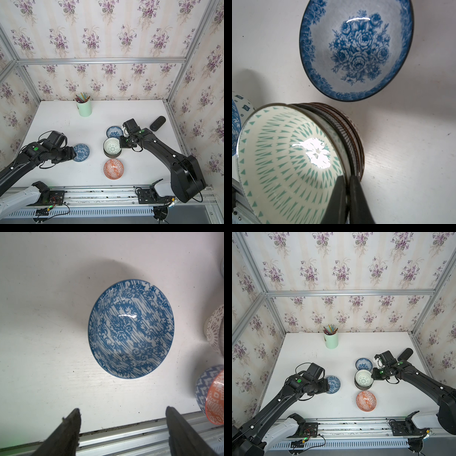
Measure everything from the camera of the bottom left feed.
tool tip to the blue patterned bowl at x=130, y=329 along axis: 13 centimeters
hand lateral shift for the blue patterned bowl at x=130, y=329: right 1 centimeter
